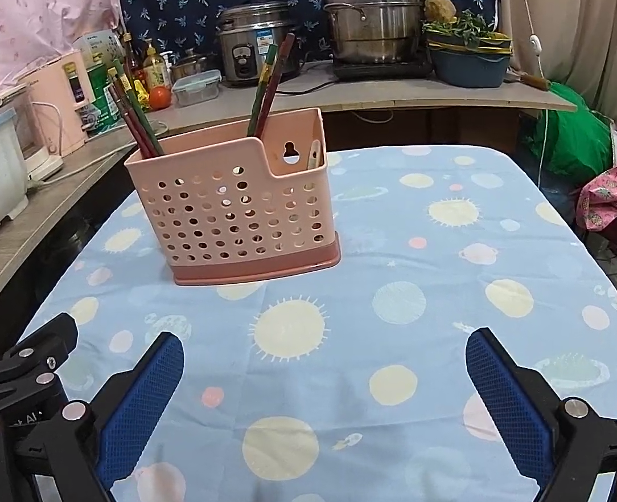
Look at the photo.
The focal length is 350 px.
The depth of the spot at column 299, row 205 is 12.5 in.
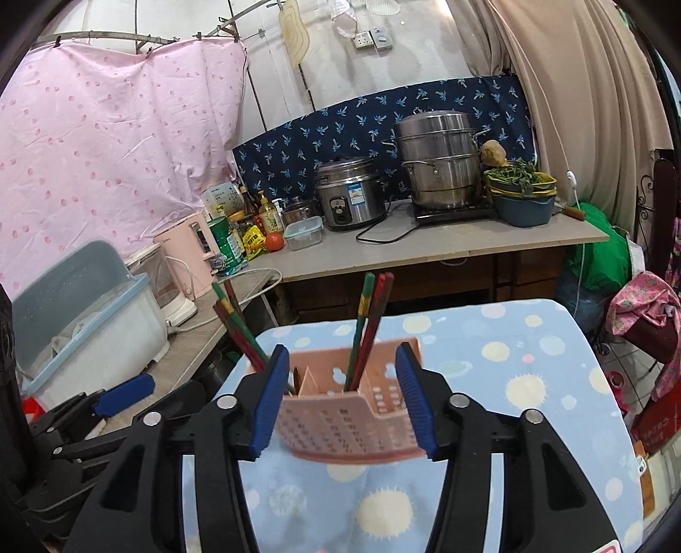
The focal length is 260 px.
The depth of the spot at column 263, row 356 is 11.2 in.
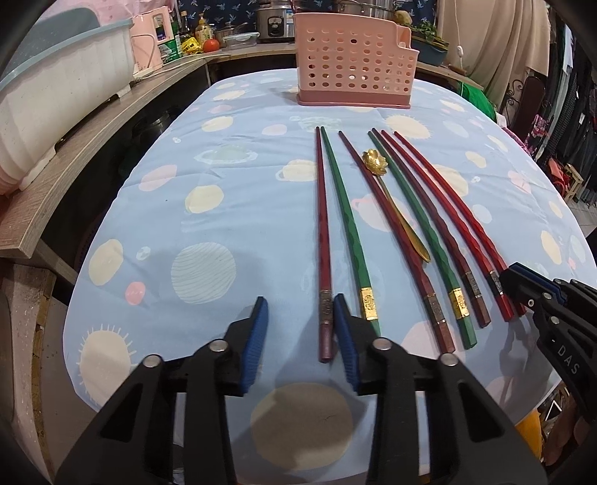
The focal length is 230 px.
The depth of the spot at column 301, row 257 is 5.8 in.
